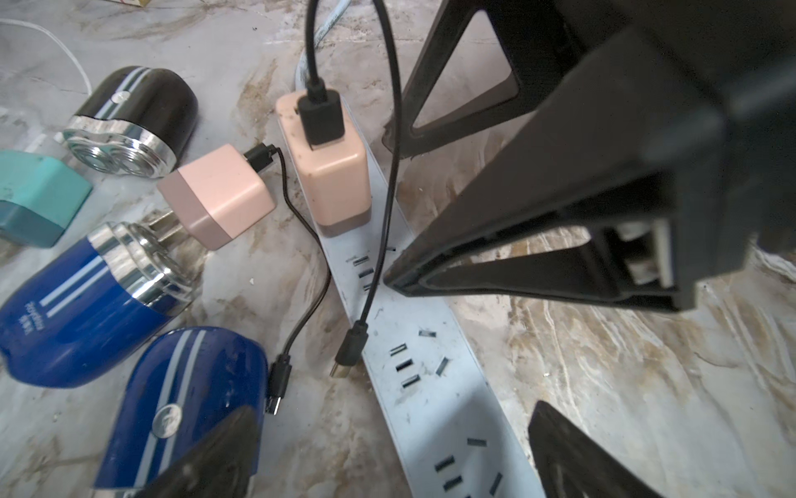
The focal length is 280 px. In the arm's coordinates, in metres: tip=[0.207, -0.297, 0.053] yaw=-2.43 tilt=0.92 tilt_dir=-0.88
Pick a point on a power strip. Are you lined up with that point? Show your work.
Power strip: at (457, 445)
Where the gripper would land if lowered straight down: (392, 415)
Offset right in the image ≈ 0.024 m
Offset up in the image ≈ -0.009 m
Image right, in the arm's axes = (cos(yaw), sin(yaw)) = (cos(-2.43), sin(-2.43)) = (-0.757, -0.653)
Image up, in the arm's axes = (-sin(yaw), cos(yaw)) = (0.653, -0.757)
Move = offset right × image right + offset up × image up = 0.024 × (-0.757, -0.653) + (-0.009) × (0.653, -0.757) = (-0.024, -0.009) m
Goal = tip + move = (0.207, -0.297) + (-0.024, -0.009) = (0.183, -0.306) m
Distance to move = √((-0.024)² + (-0.009)²) = 0.026 m
Lined up (within 0.02 m)? 0.026 ≥ 0.02, so no
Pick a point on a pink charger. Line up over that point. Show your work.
Pink charger: at (217, 196)
Where the gripper would land if lowered straight down: (392, 415)
Offset right in the image ≈ -0.092 m
Offset up in the image ≈ 0.097 m
Image right, in the arm's axes = (cos(yaw), sin(yaw)) = (cos(-2.43), sin(-2.43)) = (-0.757, -0.653)
Image up, in the arm's axes = (-sin(yaw), cos(yaw)) = (0.653, -0.757)
Move = offset right × image right + offset up × image up = -0.092 × (-0.757, -0.653) + 0.097 × (0.653, -0.757) = (0.133, -0.013) m
Goal = tip + move = (0.207, -0.297) + (0.133, -0.013) = (0.340, -0.310) m
Distance to move = √(0.133² + (-0.013)²) = 0.134 m
Lined up already (within 0.02 m)? 0.134 ≥ 0.02, so no
